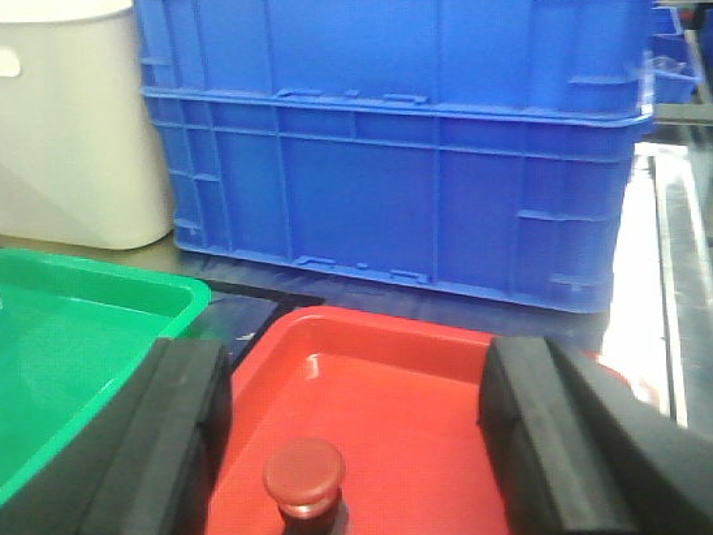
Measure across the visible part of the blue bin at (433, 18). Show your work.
True span ~ 38.5 cm
Endpoints: (139, 18), (647, 18)
Span in pixels = 647 - 139 = 508 px
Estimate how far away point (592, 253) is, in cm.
48.2
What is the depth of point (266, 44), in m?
0.502
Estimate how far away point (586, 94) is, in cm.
43.2
